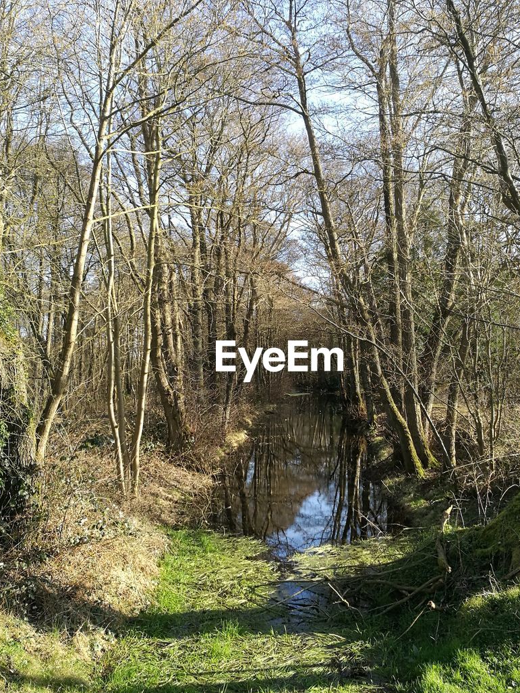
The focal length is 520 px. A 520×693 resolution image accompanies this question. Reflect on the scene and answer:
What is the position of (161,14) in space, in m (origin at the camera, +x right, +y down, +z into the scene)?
(-1.39, -4.70, 7.49)

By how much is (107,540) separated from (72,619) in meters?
1.36

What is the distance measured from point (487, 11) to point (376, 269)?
6481 mm

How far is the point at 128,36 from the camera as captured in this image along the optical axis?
7955 millimetres

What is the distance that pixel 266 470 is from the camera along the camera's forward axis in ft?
47.5

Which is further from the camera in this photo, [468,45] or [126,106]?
[126,106]

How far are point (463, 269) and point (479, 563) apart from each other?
4.14m

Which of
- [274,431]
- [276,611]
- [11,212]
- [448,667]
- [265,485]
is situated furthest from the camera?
[274,431]

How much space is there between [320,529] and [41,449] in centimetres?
569

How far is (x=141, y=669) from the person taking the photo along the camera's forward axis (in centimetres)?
483

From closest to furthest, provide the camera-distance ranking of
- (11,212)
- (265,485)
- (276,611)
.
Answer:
(276,611) → (11,212) → (265,485)

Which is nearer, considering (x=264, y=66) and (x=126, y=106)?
(x=126, y=106)

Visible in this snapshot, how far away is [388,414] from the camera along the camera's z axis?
12.7 meters

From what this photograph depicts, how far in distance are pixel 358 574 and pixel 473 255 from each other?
16.6 ft

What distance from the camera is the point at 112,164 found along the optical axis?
37.0 ft

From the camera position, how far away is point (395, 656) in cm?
486

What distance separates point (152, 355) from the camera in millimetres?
12214

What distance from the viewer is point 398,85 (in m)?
11.0

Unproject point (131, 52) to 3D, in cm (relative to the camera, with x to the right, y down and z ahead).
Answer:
(-196, -451, 811)

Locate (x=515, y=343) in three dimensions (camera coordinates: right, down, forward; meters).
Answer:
(4.33, -0.05, 8.60)

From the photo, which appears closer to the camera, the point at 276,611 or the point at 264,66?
the point at 276,611

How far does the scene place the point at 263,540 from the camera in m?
8.97

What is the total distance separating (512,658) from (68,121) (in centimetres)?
906
